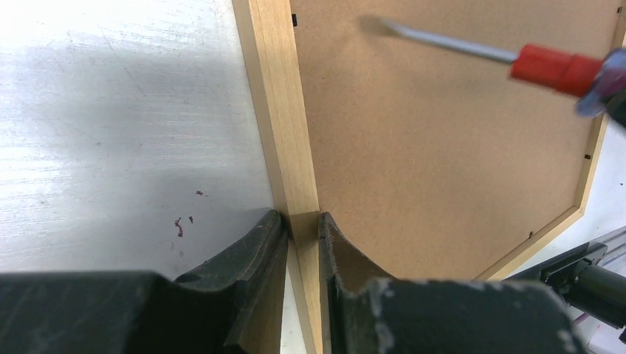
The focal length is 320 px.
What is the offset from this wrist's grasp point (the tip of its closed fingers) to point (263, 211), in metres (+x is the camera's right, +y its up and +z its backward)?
(-0.017, 0.003, 0.001)

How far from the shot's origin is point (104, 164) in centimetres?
10.8

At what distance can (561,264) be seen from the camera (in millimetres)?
392

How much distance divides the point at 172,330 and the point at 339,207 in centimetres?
13.6

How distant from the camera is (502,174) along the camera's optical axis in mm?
252

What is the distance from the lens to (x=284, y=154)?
13.2 cm

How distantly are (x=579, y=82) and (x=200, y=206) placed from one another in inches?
5.43

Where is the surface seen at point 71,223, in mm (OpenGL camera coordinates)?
(-82, -15, -108)

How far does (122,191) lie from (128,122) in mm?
25

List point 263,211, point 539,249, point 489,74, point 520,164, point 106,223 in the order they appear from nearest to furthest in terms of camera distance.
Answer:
point 106,223 → point 263,211 → point 489,74 → point 520,164 → point 539,249

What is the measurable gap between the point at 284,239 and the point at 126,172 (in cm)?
6.3

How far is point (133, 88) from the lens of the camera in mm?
106

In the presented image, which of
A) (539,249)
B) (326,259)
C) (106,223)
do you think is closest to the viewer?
(326,259)

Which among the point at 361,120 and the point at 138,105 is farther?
the point at 361,120

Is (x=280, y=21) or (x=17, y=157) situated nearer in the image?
(x=17, y=157)

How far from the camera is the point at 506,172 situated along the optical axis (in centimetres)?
25.3

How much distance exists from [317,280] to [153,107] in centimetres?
11.0

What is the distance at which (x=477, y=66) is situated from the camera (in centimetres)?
19.3

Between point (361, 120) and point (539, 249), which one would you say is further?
point (539, 249)

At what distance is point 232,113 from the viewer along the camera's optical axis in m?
0.127

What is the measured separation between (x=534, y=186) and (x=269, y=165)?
270mm

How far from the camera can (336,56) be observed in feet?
0.461

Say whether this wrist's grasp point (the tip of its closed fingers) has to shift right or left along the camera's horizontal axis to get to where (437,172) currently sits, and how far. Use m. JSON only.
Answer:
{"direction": "right", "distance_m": 0.087}

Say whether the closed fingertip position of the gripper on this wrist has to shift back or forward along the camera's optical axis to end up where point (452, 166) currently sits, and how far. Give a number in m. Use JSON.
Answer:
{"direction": "forward", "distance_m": 0.063}

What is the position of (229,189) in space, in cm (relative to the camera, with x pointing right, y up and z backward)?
(-3.5, -0.3, -13.5)

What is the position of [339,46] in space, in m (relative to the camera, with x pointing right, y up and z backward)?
(0.013, 0.059, -0.140)

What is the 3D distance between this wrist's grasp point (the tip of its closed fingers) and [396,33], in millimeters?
99
